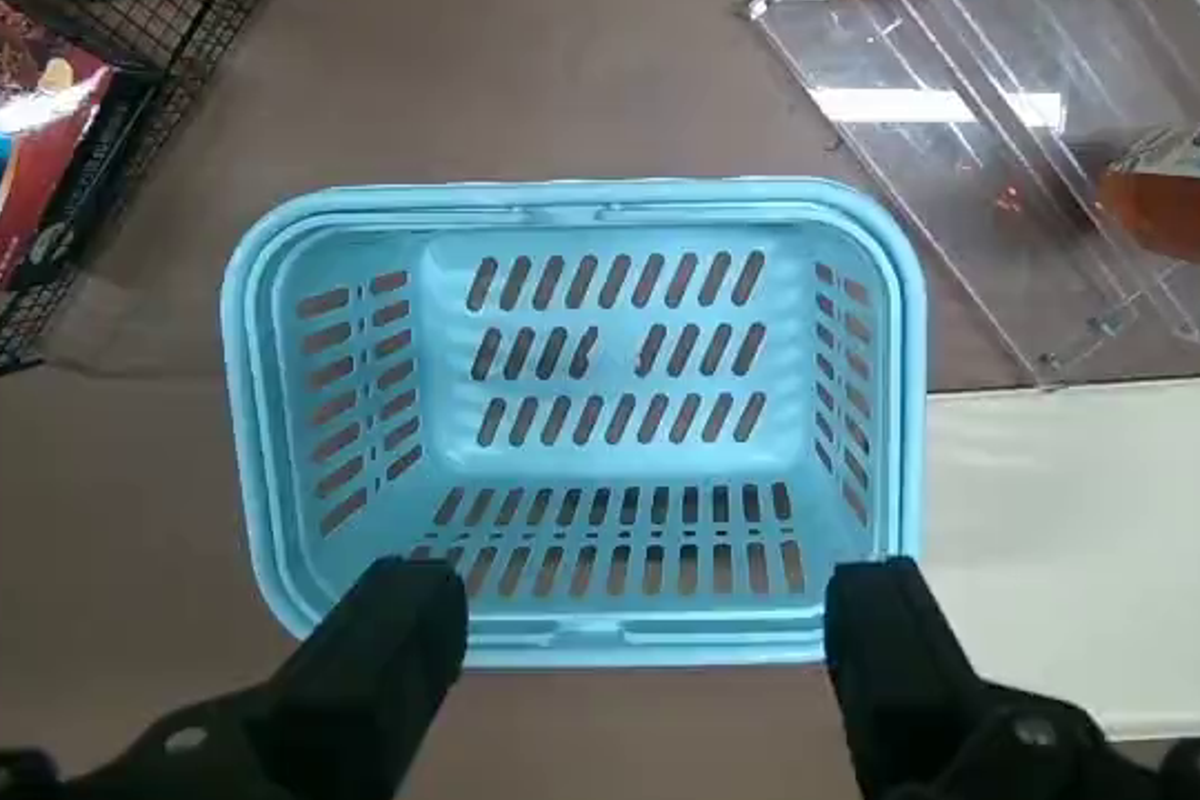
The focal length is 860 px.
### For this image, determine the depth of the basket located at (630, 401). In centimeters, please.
Approximately 58.2 cm.

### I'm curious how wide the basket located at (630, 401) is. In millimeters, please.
Just about 320 mm.

